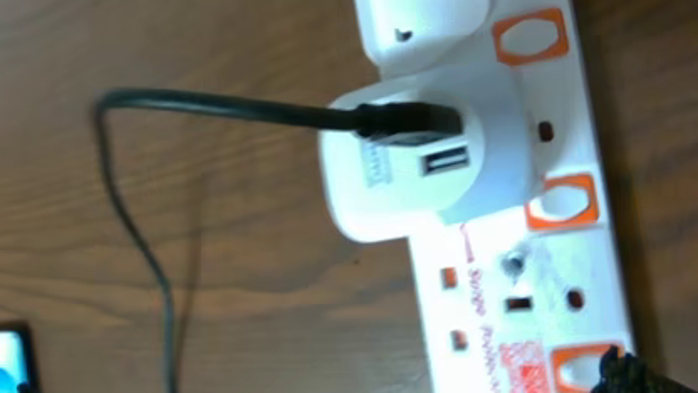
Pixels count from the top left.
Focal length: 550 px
The camera is separated from pixel column 140, row 360 by 31.3 centimetres.
The distance between the lens and pixel column 630, row 375 is 8.8 centimetres.
Pixel column 270, row 66 sits 26.2 centimetres from the camera.
